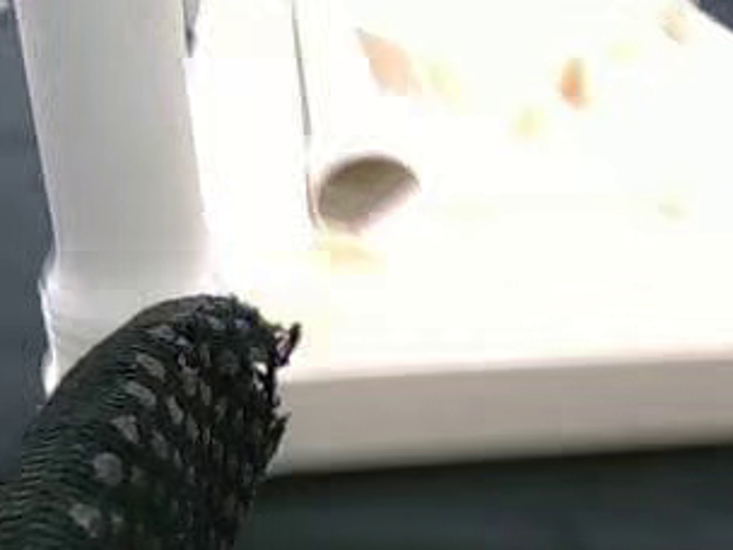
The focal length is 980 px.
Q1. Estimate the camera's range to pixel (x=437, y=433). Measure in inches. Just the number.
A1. 11.4

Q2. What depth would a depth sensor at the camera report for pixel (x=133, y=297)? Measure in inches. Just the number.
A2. 9.1

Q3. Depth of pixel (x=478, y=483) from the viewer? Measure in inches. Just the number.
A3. 11.7

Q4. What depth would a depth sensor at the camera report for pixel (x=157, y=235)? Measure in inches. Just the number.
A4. 8.9

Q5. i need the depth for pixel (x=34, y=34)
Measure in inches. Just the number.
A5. 7.9

